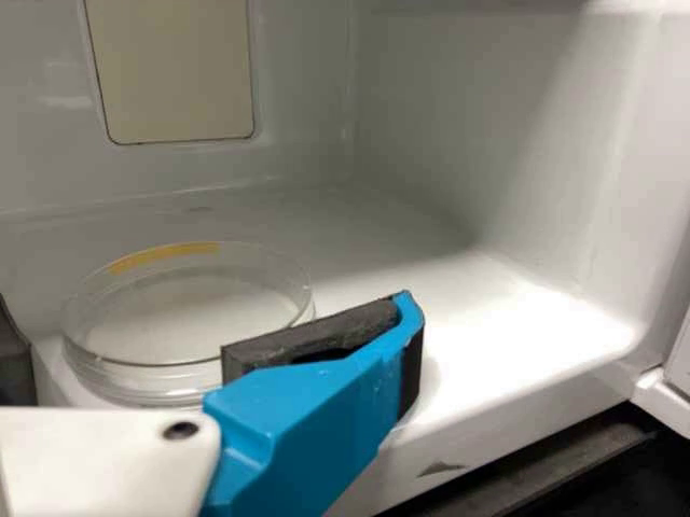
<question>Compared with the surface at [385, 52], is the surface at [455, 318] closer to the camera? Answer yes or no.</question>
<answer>Yes.</answer>
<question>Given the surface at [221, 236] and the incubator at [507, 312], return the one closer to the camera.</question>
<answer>The incubator at [507, 312].</answer>
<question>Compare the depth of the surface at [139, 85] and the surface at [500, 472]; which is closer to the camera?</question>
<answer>The surface at [500, 472].</answer>
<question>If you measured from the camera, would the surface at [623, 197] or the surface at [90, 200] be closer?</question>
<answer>The surface at [623, 197].</answer>
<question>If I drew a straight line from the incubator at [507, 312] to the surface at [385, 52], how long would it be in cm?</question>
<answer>About 19.5 cm.</answer>
